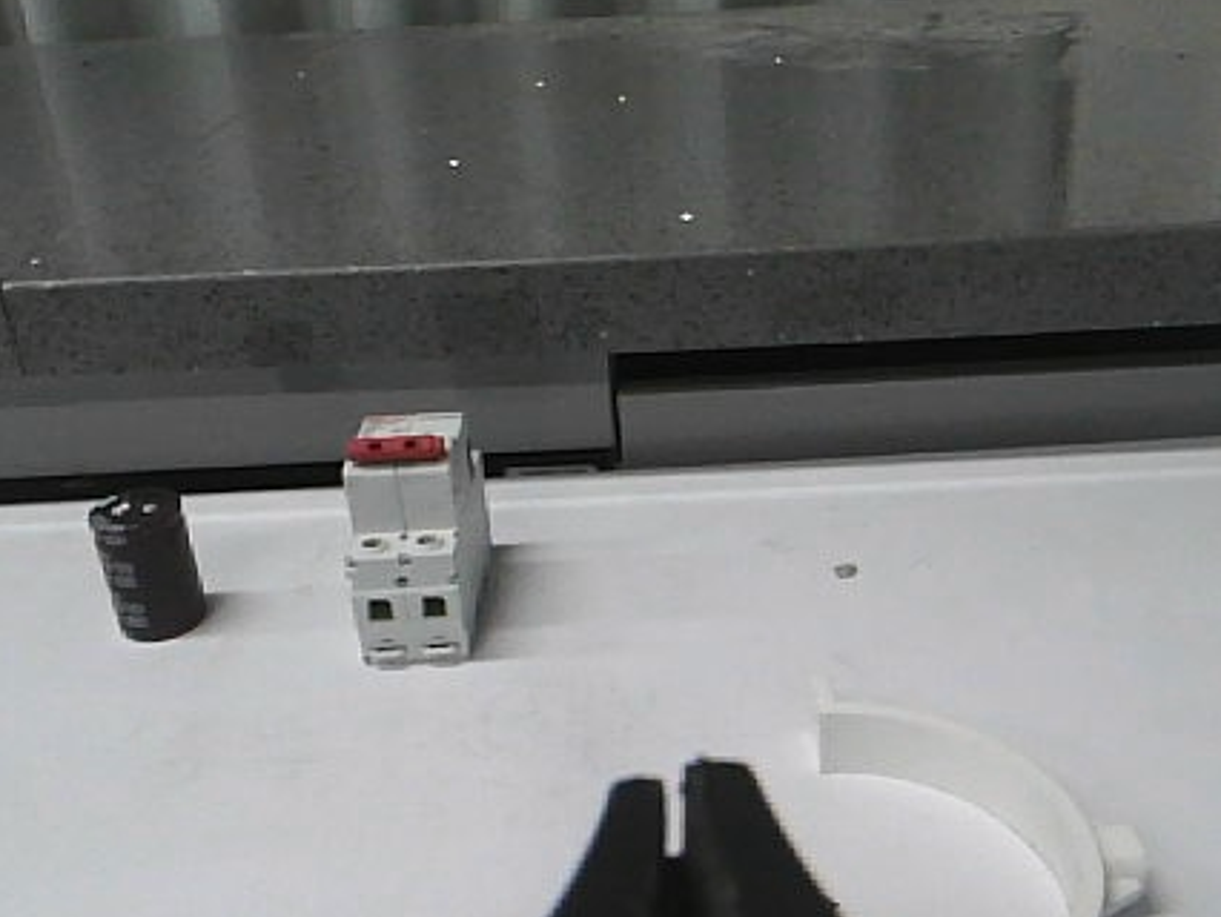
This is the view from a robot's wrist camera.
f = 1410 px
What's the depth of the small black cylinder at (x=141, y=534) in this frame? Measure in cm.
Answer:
47.6 centimeters.
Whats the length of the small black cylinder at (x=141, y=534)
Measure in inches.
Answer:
2.1 inches.
